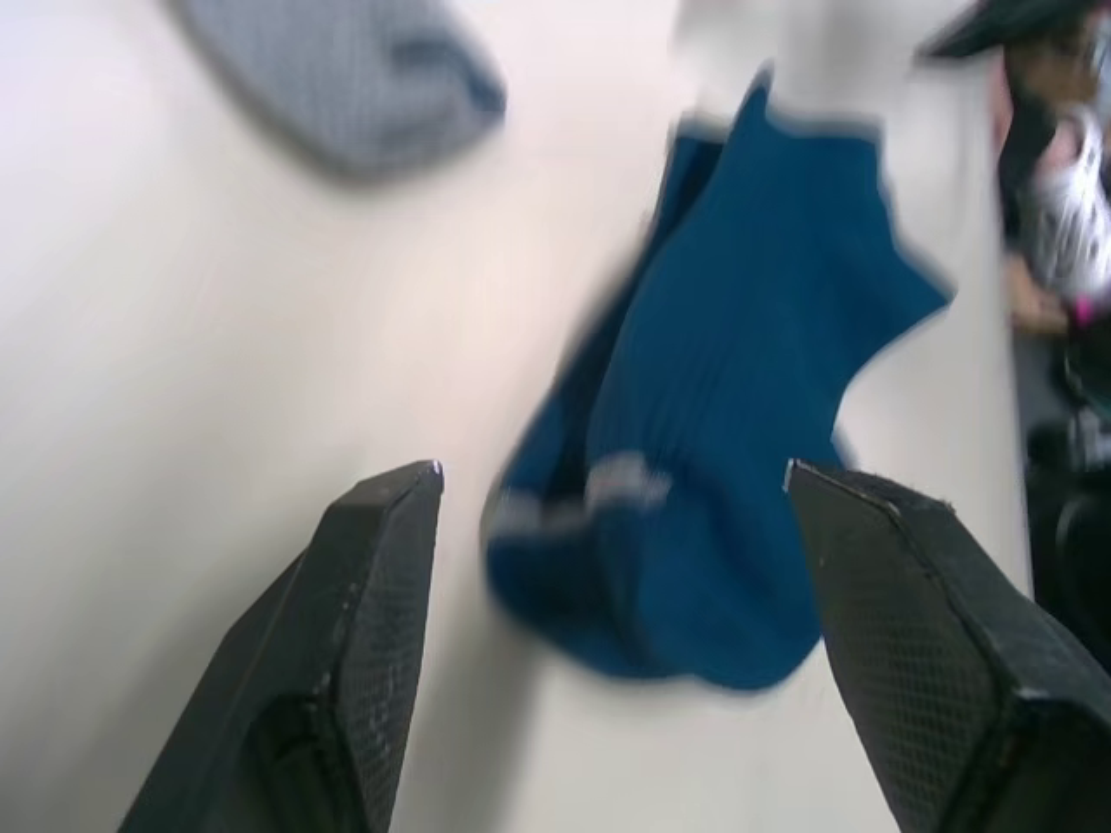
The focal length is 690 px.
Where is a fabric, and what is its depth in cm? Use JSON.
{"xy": [375, 85], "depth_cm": 17.8}
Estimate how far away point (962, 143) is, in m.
0.343
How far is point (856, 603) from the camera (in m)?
0.078
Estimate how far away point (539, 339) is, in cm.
18.0
